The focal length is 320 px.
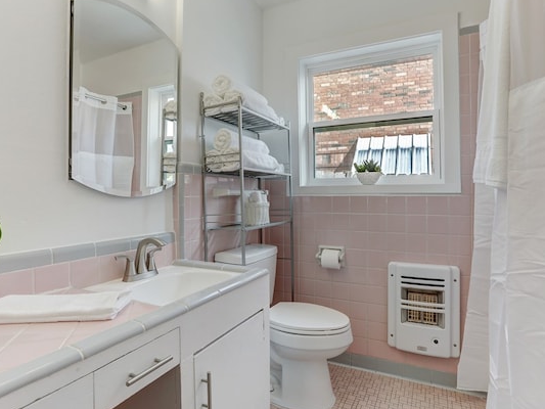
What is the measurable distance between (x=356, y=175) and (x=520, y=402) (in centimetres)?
142

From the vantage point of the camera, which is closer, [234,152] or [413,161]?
[234,152]

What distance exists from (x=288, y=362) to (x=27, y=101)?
158cm

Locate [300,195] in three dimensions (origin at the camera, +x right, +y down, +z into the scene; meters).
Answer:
(0.19, -0.06, 2.18)

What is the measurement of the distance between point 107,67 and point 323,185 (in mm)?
1402

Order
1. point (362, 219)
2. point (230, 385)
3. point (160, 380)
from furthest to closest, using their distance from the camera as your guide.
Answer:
point (362, 219) → point (230, 385) → point (160, 380)

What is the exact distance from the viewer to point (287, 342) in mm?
1588

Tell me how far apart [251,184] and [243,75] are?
71 cm

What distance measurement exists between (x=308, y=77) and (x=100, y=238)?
1769 mm

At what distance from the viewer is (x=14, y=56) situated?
3.15 feet

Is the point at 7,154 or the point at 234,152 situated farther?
the point at 234,152

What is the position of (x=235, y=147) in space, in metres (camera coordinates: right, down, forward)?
(-0.19, -0.29, 1.65)

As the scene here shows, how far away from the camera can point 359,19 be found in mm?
2027

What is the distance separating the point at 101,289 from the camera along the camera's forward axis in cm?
112

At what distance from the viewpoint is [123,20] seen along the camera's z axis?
51.5 inches

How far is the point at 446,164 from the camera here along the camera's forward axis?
6.00 ft

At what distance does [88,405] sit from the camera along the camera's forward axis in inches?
25.5

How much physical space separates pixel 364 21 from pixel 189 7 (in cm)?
108

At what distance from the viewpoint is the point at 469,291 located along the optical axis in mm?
1610

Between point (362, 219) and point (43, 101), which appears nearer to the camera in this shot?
point (43, 101)

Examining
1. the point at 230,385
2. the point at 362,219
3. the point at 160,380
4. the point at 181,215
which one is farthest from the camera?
the point at 362,219

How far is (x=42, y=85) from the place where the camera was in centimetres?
103

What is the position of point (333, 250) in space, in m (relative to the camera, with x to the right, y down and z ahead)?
(0.39, 0.29, 2.06)
